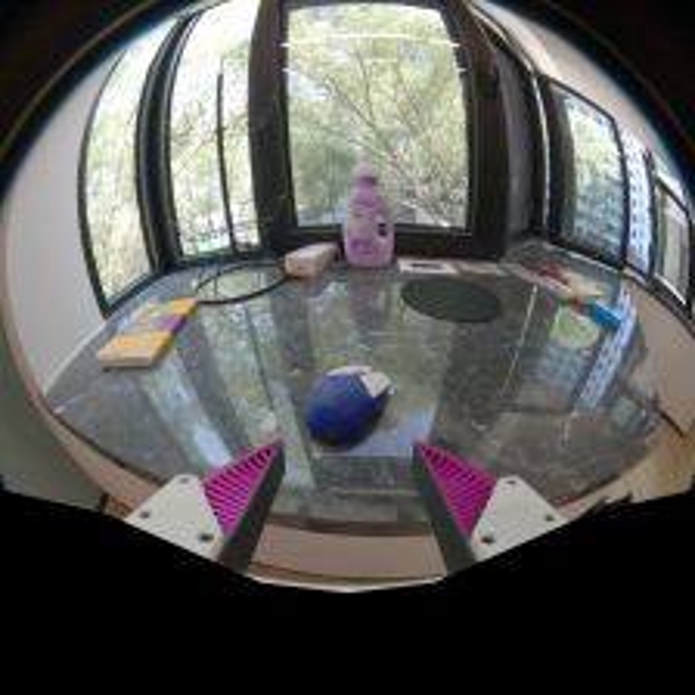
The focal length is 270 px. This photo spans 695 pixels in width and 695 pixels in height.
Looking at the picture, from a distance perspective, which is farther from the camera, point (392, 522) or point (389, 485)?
point (389, 485)

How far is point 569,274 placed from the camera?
1.989 feet

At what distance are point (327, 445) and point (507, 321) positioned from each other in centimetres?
39.1

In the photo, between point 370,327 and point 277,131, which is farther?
point 277,131

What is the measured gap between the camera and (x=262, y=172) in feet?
2.083

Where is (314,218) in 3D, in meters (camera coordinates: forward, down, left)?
(0.781, -0.400, 0.103)

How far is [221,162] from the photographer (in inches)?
18.68

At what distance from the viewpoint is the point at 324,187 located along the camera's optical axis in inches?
28.41

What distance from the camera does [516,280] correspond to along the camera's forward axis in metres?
0.609

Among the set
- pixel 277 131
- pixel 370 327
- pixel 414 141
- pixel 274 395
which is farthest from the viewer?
pixel 414 141

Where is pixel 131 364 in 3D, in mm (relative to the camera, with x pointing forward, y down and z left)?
(366, 32, 384)

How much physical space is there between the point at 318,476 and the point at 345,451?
0.122 feet

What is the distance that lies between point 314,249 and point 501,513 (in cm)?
68.9

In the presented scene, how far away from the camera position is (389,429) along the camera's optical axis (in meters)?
0.265

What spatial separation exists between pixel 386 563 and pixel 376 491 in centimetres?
30.2

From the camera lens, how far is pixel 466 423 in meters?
0.262

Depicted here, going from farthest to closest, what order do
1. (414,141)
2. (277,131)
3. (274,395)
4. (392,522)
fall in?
1. (414,141)
2. (277,131)
3. (274,395)
4. (392,522)

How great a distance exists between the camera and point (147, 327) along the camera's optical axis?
0.454 metres

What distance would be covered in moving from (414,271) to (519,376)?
1.350ft

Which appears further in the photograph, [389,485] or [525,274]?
[525,274]

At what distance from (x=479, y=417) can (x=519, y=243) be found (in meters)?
1.009

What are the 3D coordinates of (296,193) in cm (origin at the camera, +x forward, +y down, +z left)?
(73.8, -47.4, 16.0)

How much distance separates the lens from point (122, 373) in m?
0.351
